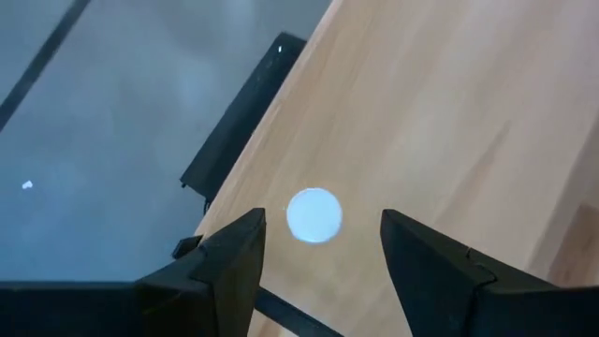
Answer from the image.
For the surface at column 499, row 234 and the surface at column 417, row 297, which is farther from the camera? Tell me briefly.

The surface at column 499, row 234 is further.

For the surface at column 310, row 104 and the surface at column 253, row 245, which is farther from the camera? Tell me briefly.

The surface at column 310, row 104 is further.

What's the distance to the surface at column 428, row 159 from the camera position? Roughly is fine. Tell me briefly.

20cm from the camera.

Distance between the surface at column 310, row 104 and the surface at column 428, row 159 please
Roughly is fine. Tell me briefly.

Best guess: 9cm.

